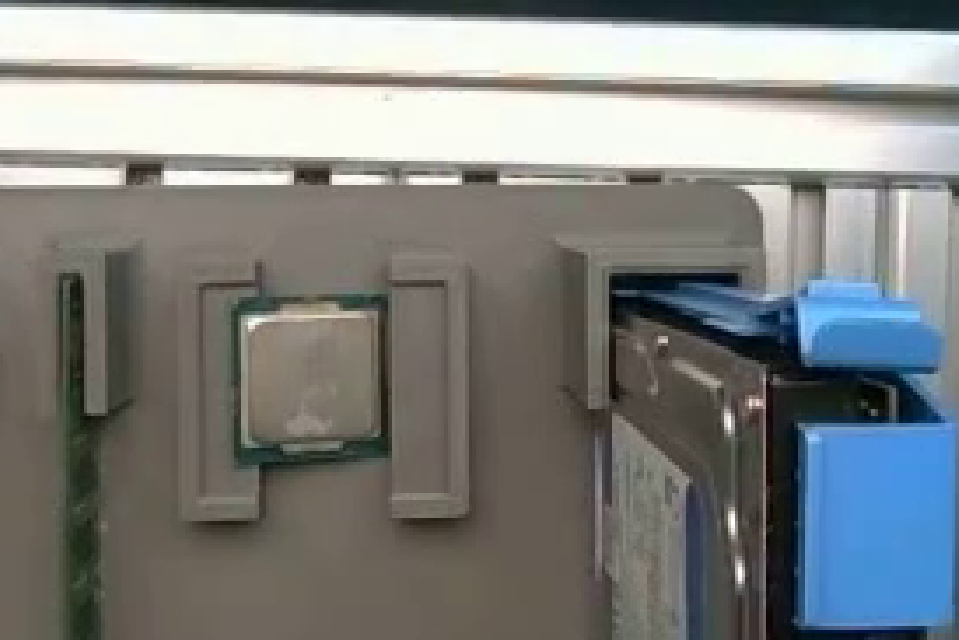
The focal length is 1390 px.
What's the camera depth reading for the processor chip?
31.3 cm
Is the processor chip more than 1.8 cm wide, edge to edge? (Y/N)
Y
